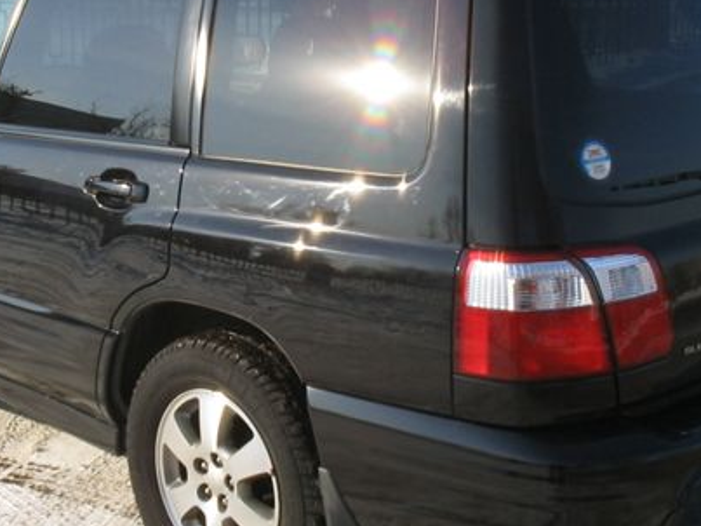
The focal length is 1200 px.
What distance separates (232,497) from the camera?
3.18 metres

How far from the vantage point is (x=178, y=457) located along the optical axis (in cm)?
329

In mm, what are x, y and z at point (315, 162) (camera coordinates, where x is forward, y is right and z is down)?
(2943, -86, -245)

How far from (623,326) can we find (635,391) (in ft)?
0.54

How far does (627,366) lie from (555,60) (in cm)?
70

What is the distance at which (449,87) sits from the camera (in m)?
2.71

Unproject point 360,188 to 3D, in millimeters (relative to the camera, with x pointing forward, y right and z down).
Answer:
(2819, 24, -173)

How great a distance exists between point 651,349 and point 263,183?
1015 mm

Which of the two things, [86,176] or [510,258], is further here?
[86,176]

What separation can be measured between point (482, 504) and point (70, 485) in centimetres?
190

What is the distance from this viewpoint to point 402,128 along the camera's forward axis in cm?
278

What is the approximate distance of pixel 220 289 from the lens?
3072 millimetres

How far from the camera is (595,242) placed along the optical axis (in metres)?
2.65

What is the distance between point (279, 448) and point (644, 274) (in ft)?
3.20

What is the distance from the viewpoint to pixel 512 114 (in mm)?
2639

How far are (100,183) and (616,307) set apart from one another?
4.99 ft

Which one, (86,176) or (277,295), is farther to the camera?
(86,176)

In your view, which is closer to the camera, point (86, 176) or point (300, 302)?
point (300, 302)

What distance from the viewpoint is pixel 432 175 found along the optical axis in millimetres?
2703

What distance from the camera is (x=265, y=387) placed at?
2990 millimetres

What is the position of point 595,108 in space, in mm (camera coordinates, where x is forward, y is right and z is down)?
(2758, 555, -350)
